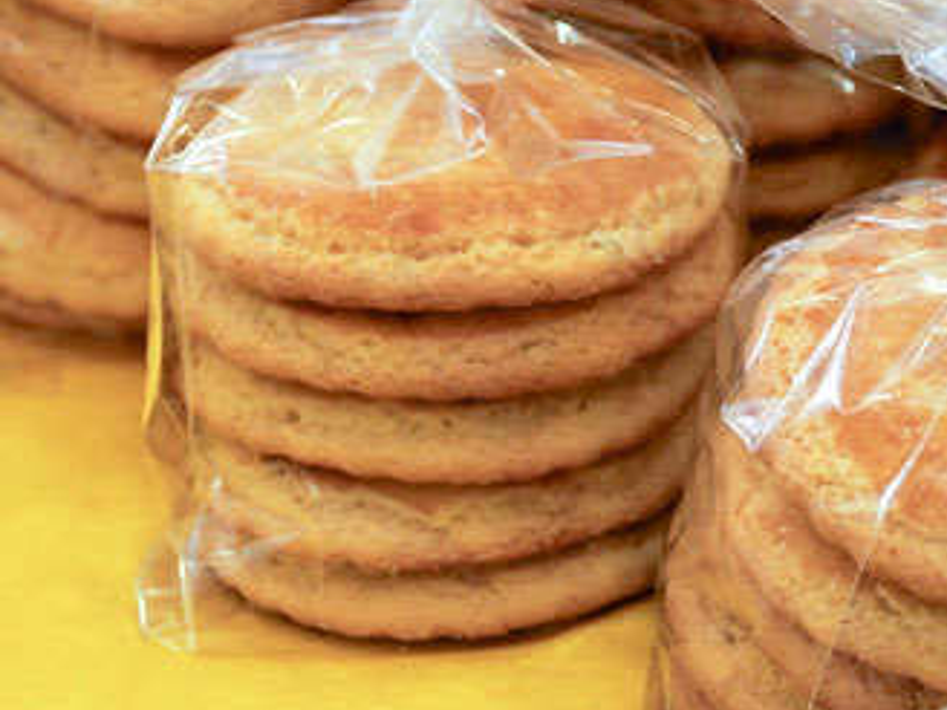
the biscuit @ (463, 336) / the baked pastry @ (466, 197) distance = 1.0 inches
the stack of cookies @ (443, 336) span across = 4.3 inches
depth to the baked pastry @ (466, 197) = 21.8 inches
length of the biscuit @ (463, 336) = 3.6 inches
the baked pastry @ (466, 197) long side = 3.9 inches
